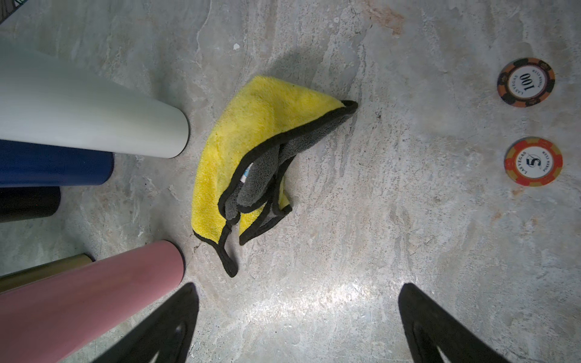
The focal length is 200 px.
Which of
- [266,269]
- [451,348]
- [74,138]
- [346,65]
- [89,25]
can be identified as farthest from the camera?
[89,25]

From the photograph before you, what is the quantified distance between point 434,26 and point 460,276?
23.1 centimetres

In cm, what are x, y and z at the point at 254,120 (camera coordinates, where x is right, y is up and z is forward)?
(-3.5, 4.7, 17.5)

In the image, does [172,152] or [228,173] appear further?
[172,152]

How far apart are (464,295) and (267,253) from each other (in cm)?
20.4

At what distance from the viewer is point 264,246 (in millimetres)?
249

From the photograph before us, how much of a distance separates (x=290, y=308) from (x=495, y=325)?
0.200m

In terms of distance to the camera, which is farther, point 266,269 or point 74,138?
point 266,269

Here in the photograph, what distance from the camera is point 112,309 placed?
191 mm

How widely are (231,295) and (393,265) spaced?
7.75 inches

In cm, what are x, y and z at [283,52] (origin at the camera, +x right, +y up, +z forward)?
(-1.4, 14.0, 24.2)

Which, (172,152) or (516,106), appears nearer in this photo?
(516,106)

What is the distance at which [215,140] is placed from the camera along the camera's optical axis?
211mm

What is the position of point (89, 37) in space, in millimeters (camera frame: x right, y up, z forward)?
(-324, 208, 319)

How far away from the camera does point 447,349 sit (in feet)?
0.206

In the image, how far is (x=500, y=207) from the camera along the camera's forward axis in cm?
19.0

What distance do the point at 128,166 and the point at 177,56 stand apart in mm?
165

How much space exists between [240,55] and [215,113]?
7.5 cm

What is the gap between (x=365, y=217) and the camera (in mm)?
219

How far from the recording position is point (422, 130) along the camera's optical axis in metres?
0.206

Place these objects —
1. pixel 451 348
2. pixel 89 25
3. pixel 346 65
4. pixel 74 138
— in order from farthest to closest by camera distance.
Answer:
pixel 89 25 → pixel 346 65 → pixel 74 138 → pixel 451 348

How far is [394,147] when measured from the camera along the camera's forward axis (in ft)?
0.697

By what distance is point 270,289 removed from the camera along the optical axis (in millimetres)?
246
